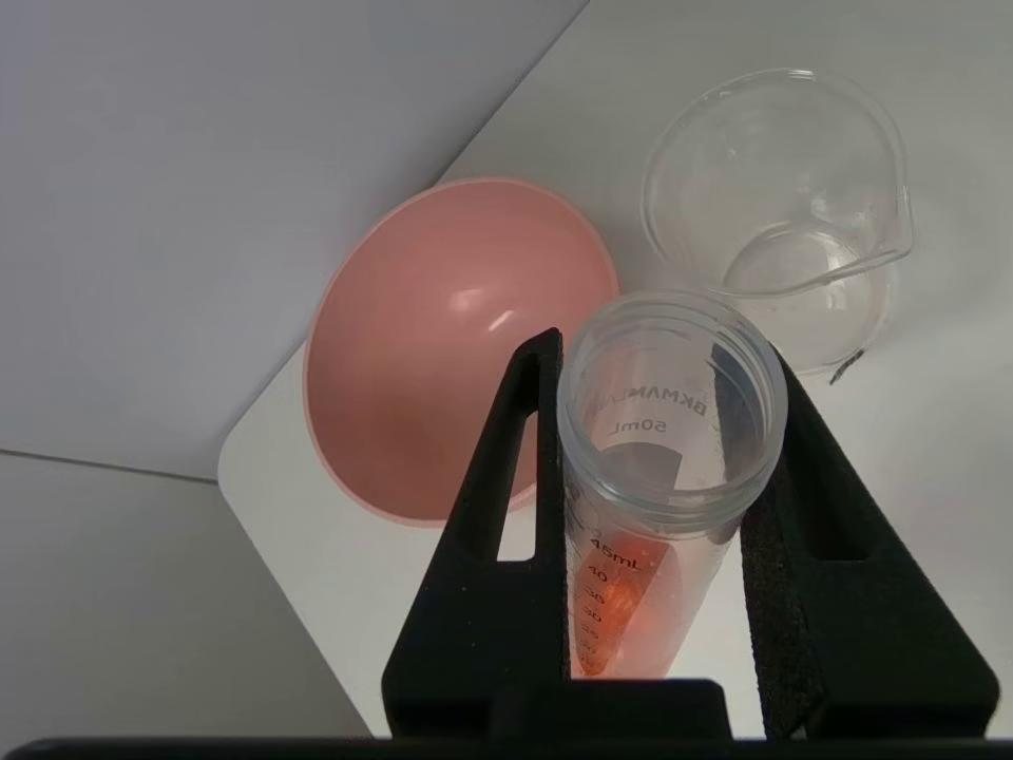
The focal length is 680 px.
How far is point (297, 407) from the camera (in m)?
0.399
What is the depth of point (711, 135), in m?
0.347
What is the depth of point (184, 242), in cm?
32.1
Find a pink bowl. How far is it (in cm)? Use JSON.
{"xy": [479, 267], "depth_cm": 32.7}
